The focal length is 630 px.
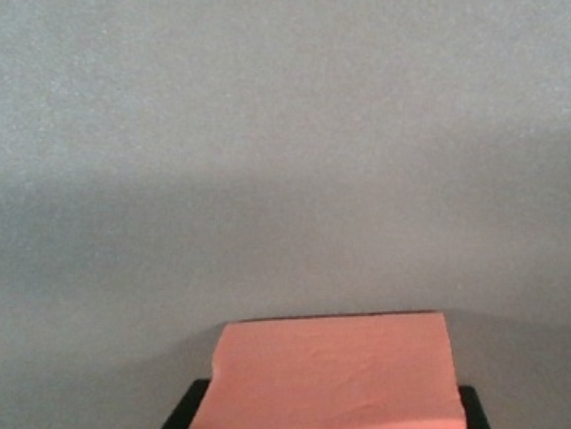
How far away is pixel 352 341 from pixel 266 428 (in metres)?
0.04

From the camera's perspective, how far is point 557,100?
0.542 ft

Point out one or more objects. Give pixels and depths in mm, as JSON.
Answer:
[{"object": "salmon-orange cube", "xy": [333, 392], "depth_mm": 135}]

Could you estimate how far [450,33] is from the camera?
0.546ft

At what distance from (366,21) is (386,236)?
0.06m

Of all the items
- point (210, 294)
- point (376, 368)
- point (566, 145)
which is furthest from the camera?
point (210, 294)

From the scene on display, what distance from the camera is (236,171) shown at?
18.0cm

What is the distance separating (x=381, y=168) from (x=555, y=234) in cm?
5.4

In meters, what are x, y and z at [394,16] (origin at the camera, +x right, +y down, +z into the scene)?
(0.030, -0.054, 0.168)

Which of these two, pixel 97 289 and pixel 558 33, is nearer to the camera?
pixel 558 33

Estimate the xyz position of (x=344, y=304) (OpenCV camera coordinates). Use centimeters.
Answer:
(1.7, 2.6, 18.2)

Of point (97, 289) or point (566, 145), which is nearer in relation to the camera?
point (566, 145)

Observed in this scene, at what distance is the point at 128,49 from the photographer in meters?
0.18

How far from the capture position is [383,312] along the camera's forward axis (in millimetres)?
181

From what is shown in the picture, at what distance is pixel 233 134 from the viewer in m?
0.18

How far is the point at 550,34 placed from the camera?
163mm

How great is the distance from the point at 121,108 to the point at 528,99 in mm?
114

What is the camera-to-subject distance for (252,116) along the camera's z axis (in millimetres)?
177
